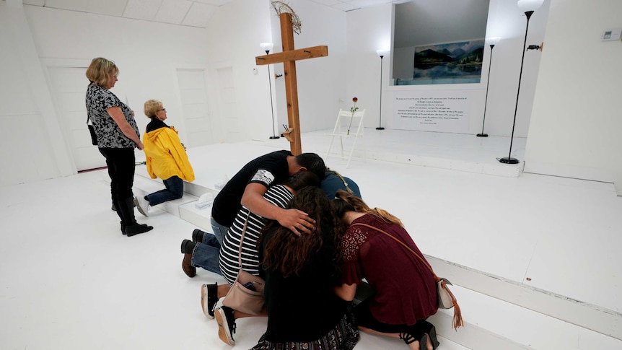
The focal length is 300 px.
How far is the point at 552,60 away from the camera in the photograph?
3.02m

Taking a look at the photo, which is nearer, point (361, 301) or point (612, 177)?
point (361, 301)

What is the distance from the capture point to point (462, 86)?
17.7 feet

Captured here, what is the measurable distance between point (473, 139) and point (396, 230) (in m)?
4.44

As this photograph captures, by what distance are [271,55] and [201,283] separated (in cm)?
201

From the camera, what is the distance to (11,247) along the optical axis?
260cm

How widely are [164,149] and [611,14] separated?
171 inches

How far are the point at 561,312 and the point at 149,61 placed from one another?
6.63 m

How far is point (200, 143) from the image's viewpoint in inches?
268

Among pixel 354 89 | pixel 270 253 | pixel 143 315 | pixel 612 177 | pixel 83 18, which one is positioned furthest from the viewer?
pixel 354 89

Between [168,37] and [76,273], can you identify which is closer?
[76,273]

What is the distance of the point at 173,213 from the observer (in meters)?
3.23

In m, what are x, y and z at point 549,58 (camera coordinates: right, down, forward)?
(2.39, -1.17, 3.02)

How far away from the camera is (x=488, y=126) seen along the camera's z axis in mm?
5281

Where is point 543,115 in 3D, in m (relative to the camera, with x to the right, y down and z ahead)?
(2.45, -0.62, 3.17)

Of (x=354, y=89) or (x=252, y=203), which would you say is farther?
(x=354, y=89)

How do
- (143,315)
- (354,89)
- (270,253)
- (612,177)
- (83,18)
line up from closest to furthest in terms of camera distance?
(270,253), (143,315), (612,177), (83,18), (354,89)

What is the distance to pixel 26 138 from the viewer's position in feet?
14.8

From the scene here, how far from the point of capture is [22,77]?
4.36m

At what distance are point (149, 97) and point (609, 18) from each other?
6.55 m

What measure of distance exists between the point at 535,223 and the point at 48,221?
4.46 m

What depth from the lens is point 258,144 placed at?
5.88 meters

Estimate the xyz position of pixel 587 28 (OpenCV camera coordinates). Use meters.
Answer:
(2.58, -1.37, 2.81)
